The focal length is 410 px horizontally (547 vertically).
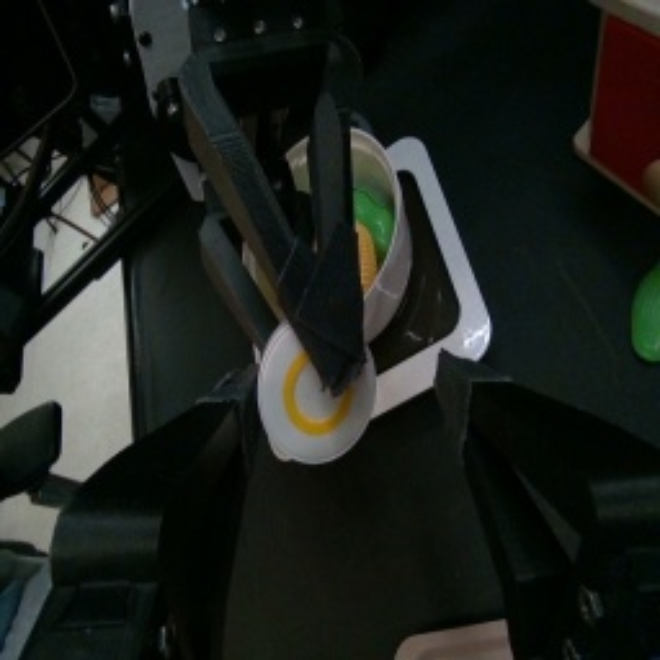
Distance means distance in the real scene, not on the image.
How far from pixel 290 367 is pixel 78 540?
0.263ft

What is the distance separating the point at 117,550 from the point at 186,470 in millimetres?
17

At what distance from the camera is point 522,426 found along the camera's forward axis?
0.302 feet

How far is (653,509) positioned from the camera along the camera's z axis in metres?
0.071

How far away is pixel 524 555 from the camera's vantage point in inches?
4.09

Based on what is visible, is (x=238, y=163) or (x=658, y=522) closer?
(x=658, y=522)

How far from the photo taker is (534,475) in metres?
0.088

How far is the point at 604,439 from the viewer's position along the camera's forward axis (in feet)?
0.273

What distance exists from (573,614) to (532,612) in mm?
24

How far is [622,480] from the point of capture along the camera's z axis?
7.3 centimetres

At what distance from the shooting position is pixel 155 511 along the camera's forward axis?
0.073m

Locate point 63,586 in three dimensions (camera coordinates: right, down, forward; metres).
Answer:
(-0.047, 0.034, 0.071)

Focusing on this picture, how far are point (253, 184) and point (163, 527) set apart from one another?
0.306 ft

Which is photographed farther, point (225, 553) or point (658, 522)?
point (225, 553)

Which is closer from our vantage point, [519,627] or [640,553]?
[640,553]

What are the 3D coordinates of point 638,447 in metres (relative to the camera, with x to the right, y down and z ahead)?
(0.062, 0.017, 0.080)

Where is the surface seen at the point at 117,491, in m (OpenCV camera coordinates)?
(-0.041, 0.023, 0.077)

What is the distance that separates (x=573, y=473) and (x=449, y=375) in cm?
5.7

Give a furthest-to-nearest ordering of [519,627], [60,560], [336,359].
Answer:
[336,359] → [519,627] → [60,560]

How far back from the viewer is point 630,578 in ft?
0.226

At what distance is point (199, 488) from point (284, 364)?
59mm

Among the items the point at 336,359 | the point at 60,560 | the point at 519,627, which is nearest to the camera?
the point at 60,560

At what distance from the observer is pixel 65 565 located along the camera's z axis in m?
0.070
